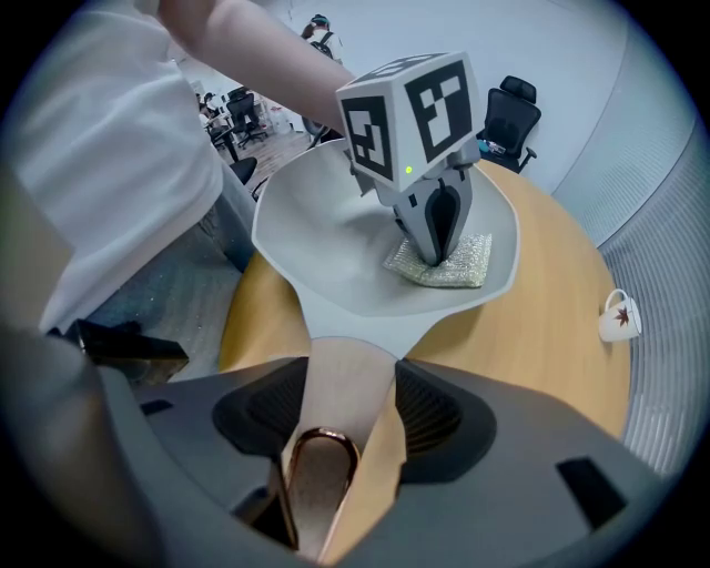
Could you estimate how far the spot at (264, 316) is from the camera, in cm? 21.2
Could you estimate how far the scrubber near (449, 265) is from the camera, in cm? 17.6
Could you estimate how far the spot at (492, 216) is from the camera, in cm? 17.9
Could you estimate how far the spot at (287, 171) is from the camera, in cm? 22.1
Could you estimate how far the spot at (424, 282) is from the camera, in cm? 18.4
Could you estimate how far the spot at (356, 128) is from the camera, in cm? 8.8
